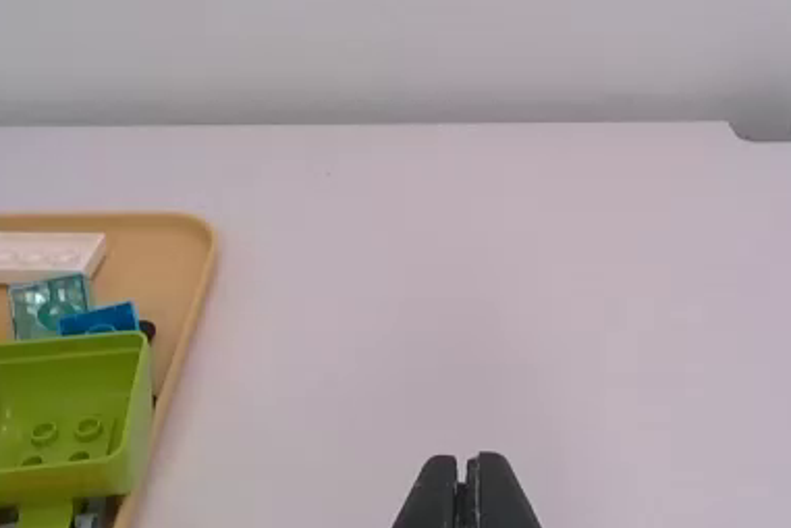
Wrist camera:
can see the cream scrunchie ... no
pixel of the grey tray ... grey tray not visible
